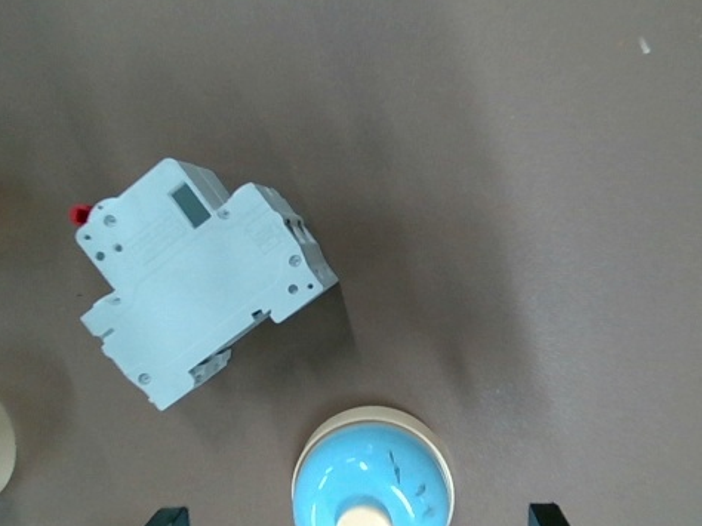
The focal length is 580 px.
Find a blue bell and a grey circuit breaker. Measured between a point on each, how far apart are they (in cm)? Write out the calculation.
Blue bell: at (369, 513), depth ~ 19.3 cm
Grey circuit breaker: at (200, 274), depth ~ 19.1 cm
Difference in the image plane ~ 9.8 cm
Depth difference = 19.3 - 19.1 = 0.2 cm
Total distance = sqrt(difference in the image plane**2 + depth difference**2) = sqrt(9.8**2 + 0.2**2) = 9.8 cm
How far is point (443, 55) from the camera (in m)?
0.211
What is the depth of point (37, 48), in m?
0.218
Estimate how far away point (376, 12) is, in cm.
21.0
